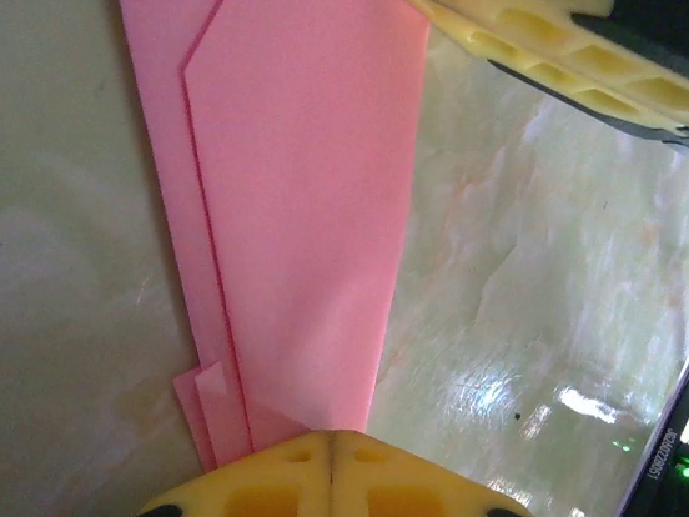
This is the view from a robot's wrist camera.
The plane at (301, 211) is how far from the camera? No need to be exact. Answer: Estimated at 8 centimeters.
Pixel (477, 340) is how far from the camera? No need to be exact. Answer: Estimated at 13 centimeters.
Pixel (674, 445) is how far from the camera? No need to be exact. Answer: Estimated at 33 centimeters.
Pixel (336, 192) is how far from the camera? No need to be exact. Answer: Estimated at 9 centimeters.
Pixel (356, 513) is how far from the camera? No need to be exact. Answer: Estimated at 6 centimeters.
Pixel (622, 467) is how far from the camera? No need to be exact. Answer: Estimated at 28 centimeters.
